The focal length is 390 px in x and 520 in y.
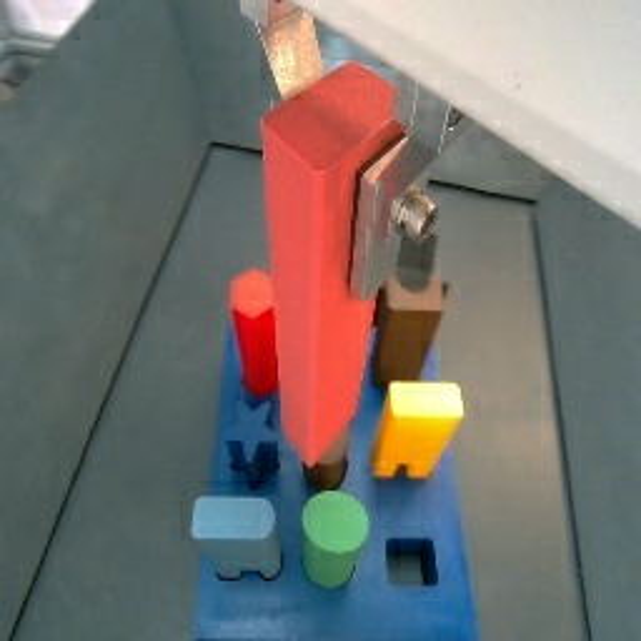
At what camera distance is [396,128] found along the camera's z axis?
120 millimetres

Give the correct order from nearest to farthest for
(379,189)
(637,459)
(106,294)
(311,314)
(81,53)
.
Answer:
(379,189) < (311,314) < (637,459) < (106,294) < (81,53)

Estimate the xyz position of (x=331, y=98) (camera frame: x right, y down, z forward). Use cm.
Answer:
(0.6, -5.3, 12.4)

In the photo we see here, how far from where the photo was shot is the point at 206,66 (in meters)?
0.64

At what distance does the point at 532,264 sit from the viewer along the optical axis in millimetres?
559

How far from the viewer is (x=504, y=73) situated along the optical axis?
66mm

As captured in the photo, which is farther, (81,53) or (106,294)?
(81,53)

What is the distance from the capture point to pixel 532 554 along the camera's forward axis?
38.6cm

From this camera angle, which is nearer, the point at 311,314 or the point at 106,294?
the point at 311,314

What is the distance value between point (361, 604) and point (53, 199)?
0.45 metres

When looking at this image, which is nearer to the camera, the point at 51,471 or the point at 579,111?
the point at 579,111

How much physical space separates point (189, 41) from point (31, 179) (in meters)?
0.33

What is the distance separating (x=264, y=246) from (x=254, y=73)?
23.4 centimetres

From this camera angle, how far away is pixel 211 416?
1.460 feet

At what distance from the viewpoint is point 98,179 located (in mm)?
487

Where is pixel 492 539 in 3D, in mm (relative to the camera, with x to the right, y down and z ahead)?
(180, 163, 390)

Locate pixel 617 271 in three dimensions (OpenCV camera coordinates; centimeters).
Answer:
(37.3, -4.7, 47.6)

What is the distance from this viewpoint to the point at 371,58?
0.61 metres

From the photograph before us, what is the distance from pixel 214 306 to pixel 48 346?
0.607 ft

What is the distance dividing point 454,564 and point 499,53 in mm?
341

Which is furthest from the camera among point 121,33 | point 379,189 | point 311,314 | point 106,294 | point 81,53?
point 121,33

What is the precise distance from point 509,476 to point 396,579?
156mm

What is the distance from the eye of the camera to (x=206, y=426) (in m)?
0.44
